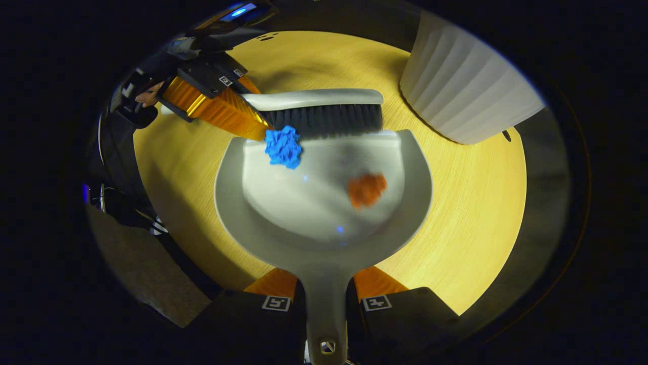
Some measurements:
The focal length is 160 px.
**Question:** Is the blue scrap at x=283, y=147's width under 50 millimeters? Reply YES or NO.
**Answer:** YES

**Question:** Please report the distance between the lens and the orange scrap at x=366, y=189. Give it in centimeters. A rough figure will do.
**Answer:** About 16 centimeters.

